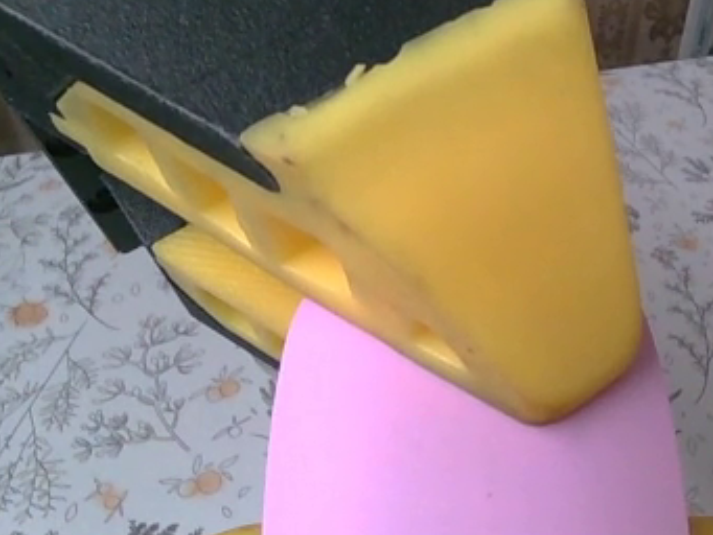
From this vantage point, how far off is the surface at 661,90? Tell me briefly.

About 67.2 centimeters.

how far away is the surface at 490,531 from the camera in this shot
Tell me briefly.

Approximately 7.2 centimeters.

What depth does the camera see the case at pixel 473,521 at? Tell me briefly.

7.3 centimeters.

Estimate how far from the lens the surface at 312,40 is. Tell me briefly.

Roughly 7.3 centimeters from the viewpoint.

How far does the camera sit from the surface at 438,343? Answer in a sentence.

It's roughly 7.6 centimeters from the lens.

